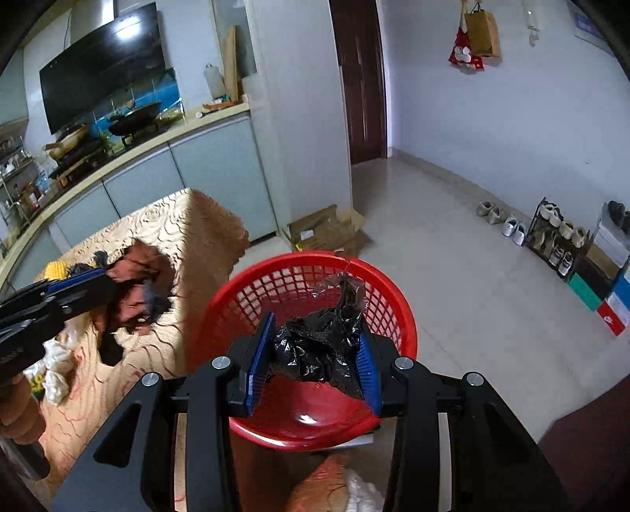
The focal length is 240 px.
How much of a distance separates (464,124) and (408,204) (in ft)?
2.61

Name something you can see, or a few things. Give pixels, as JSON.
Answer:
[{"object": "red mesh plastic basket", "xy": [394, 315]}]

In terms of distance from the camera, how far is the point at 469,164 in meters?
1.46

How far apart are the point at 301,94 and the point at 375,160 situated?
154.2 cm

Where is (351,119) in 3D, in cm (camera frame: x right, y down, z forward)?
(32.9, -117.8, 180.3)

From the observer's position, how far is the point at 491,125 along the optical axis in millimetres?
1105

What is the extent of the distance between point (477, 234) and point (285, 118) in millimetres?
1237

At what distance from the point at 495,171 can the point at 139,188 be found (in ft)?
6.99

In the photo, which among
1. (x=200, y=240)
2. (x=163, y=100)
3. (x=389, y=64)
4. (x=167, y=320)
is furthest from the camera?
(x=389, y=64)

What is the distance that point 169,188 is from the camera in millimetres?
936

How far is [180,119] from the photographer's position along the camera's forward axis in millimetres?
1135

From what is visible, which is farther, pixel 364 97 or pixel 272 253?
pixel 364 97

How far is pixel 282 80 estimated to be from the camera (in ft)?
2.21

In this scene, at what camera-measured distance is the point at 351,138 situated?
1912 millimetres

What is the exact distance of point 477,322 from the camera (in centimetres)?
83.8

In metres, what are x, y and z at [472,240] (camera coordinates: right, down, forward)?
(0.927, -0.103, 1.186)

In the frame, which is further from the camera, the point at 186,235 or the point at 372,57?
the point at 372,57

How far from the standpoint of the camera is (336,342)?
0.312 feet
